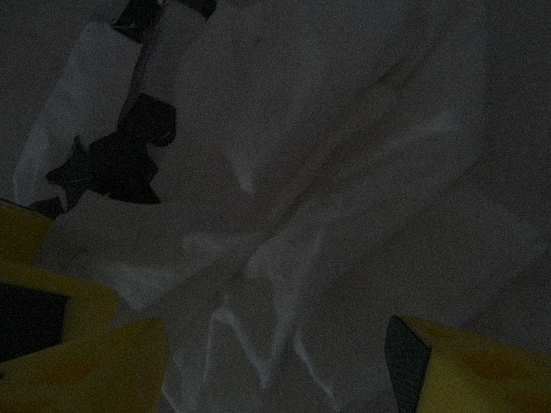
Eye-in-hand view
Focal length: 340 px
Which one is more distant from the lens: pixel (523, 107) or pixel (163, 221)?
Pixel (163, 221).
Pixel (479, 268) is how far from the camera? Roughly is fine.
Roughly 15 centimetres.
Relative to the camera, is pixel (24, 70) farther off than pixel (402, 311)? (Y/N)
Y.
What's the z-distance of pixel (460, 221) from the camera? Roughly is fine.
Roughly 15 centimetres.
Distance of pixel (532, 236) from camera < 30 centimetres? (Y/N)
Y.
